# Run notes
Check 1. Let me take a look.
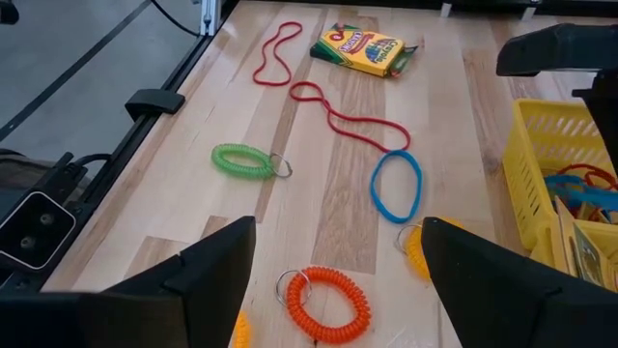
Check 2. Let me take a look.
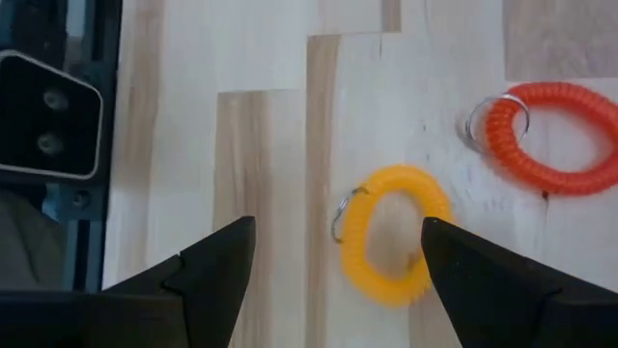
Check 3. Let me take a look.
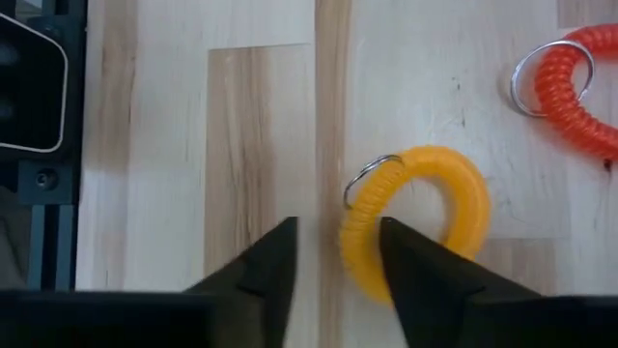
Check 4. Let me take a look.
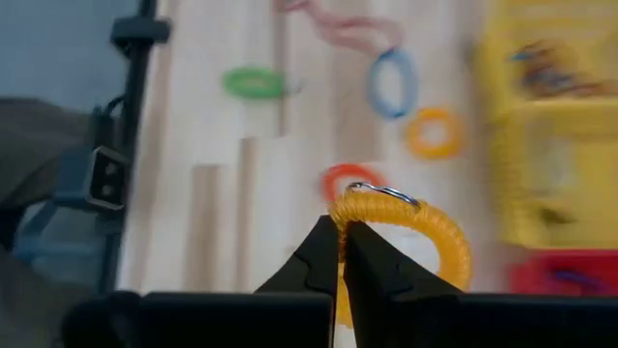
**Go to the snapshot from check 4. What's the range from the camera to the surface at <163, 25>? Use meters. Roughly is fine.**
0.32 m

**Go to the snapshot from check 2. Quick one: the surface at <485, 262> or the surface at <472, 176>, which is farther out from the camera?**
the surface at <472, 176>

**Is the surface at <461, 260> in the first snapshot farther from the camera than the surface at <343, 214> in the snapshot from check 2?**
nope

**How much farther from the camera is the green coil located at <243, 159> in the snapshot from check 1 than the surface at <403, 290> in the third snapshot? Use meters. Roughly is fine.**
0.20 m

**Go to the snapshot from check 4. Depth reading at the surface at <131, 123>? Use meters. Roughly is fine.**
0.30 m

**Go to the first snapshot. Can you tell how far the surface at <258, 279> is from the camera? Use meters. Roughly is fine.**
0.22 m

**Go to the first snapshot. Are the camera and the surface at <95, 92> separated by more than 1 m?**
yep

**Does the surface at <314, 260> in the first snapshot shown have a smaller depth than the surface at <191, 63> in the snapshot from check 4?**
yep

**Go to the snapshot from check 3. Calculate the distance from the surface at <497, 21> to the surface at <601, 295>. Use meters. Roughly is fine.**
0.10 m

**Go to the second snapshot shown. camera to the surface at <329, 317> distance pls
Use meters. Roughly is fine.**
0.13 m

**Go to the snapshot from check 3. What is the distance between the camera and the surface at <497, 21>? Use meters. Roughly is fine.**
0.11 m

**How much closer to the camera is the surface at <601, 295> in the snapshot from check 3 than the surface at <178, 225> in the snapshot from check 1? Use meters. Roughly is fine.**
0.15 m

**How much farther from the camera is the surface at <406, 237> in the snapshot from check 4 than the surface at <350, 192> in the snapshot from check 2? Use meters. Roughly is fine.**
0.13 m

